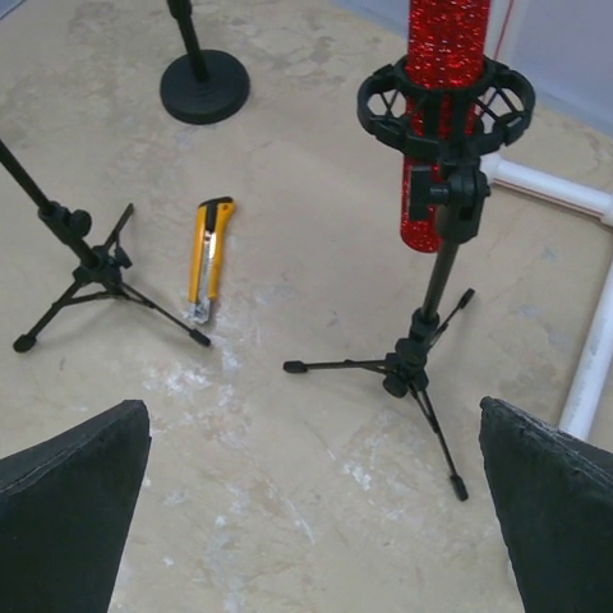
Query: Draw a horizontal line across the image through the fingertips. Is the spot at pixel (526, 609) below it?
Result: Yep.
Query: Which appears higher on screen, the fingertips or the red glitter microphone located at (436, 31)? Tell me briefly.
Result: In the camera image, the red glitter microphone located at (436, 31) appears higher than the fingertips.
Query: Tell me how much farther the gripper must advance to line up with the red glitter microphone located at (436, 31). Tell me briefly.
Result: Looks like 20cm.
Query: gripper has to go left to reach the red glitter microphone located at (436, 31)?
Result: Nope
